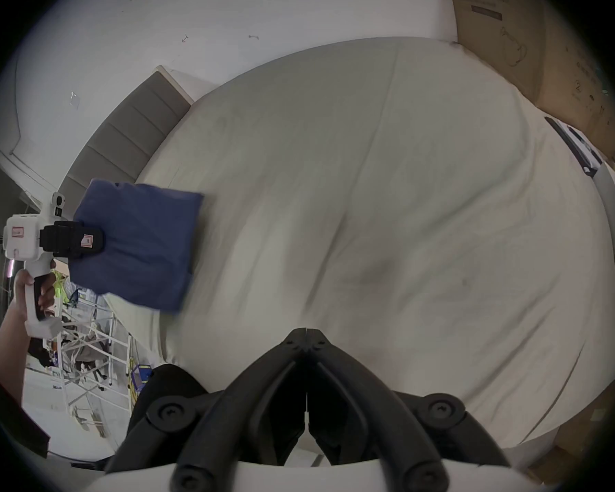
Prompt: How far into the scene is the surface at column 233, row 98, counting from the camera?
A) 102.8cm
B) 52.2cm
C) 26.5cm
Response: B

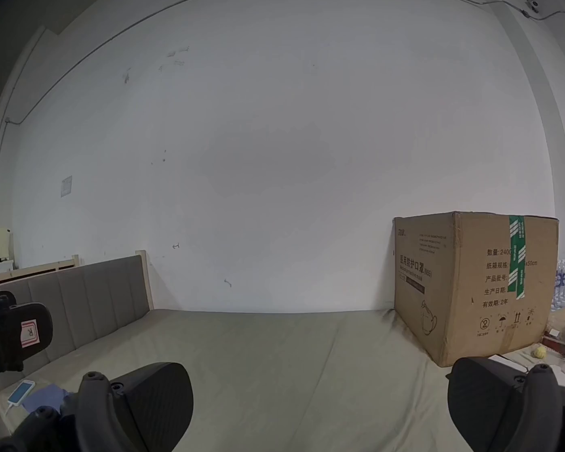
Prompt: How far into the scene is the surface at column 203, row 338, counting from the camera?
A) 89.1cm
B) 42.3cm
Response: A

